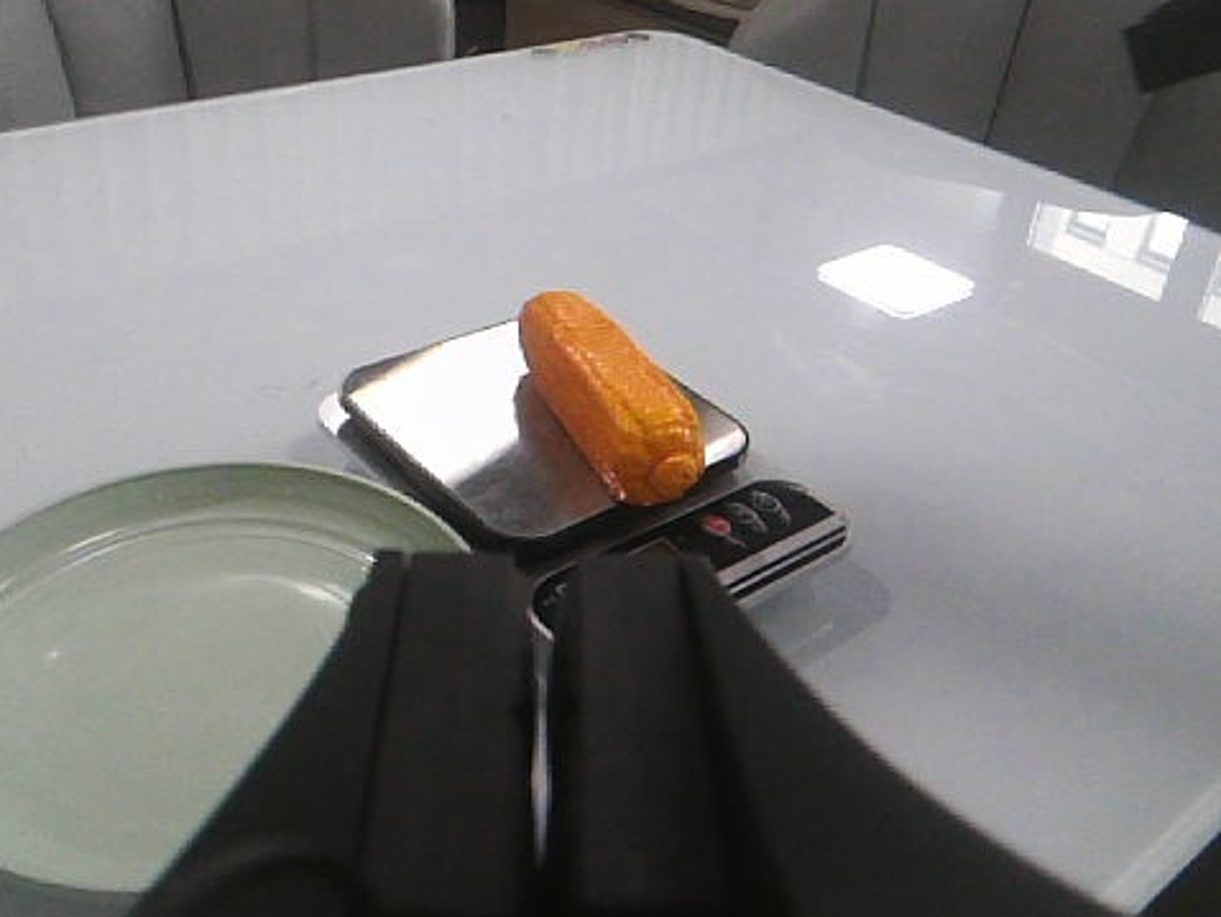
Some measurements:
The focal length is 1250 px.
teleop here, will the corn fit between the pads at 0.06 m open?
A. Yes
B. No
-> A
Determine the distance from the corn seen at (624, 409) to the plate seen at (95, 673).
A. 0.115 m
B. 0.378 m
C. 0.063 m
D. 0.208 m
-> D
How far away does the plate seen at (95, 673) sit from the point where this was shot?
A. 0.433 m
B. 0.813 m
-> A
